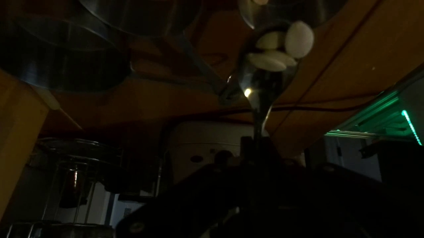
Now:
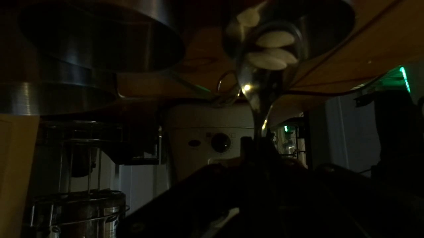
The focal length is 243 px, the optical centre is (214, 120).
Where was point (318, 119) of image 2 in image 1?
hidden
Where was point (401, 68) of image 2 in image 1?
[403, 111]
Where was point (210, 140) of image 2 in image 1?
[214, 156]
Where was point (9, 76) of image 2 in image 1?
[36, 11]
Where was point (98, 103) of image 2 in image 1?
[109, 83]
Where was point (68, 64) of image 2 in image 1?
[91, 16]
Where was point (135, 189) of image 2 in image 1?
out of view
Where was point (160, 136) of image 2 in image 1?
[159, 174]
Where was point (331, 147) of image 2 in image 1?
hidden
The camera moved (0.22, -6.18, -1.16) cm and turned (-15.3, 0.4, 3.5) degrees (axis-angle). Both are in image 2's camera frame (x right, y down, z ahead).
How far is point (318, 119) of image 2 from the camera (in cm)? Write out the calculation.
Match in image 1: hidden, so can't triangulate
Estimated depth ~ 229.0 cm
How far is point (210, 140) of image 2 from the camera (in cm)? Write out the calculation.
Match in image 1: (214, 156)
Lens distortion: small
Corrected for the turn = (214, 156) rotated by (15.3, -0.4, -3.5) degrees = (212, 91)
Disparity in y = 91 - 140 = -49 px
Pixels from centre = 91 - 120 = -29 px
Depth = (focal length * move down - pixels from centre * move ahead) / disparity = (243 * (-6.18) - (-29) * (-1.16)) / (-49) = (-1501.74 - 33.64) / (-49) = -1535.38 / (-49) = 31.3 cm
